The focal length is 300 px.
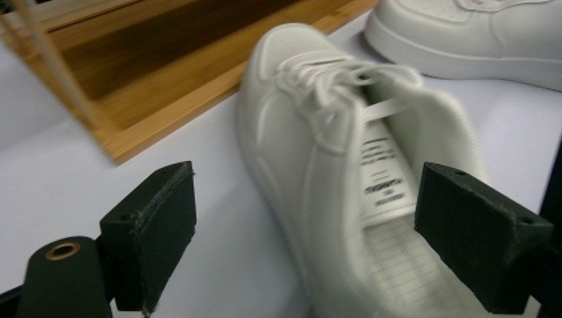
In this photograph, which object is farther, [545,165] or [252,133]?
[545,165]

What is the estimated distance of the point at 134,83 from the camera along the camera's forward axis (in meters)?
0.276

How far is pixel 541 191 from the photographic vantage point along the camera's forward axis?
234mm

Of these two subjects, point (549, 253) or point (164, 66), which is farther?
point (164, 66)

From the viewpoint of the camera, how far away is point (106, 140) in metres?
0.230

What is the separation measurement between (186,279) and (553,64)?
37.9cm

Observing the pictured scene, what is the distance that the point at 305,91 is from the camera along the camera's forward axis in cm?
16.0

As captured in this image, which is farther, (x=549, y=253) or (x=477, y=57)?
(x=477, y=57)

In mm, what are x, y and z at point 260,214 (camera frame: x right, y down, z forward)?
(-14, 40, 210)

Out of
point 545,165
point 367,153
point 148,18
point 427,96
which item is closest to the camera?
point 427,96

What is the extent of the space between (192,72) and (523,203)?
306 mm

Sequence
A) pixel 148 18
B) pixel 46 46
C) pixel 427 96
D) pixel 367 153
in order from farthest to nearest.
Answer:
pixel 148 18
pixel 46 46
pixel 367 153
pixel 427 96

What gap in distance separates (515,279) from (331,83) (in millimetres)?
113

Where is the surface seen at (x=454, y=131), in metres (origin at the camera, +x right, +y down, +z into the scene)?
(0.079, -0.012, 0.134)

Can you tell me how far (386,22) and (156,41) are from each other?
24.6 cm

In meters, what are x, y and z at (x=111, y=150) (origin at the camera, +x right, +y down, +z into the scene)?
(-0.129, -0.006, 0.223)

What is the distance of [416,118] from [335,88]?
0.146 feet

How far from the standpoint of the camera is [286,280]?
18.5cm

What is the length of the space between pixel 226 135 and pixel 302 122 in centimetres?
11.2

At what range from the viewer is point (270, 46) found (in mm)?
231

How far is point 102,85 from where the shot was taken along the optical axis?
0.892 feet

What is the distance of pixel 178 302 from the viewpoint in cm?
17.4

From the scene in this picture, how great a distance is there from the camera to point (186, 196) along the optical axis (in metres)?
0.092
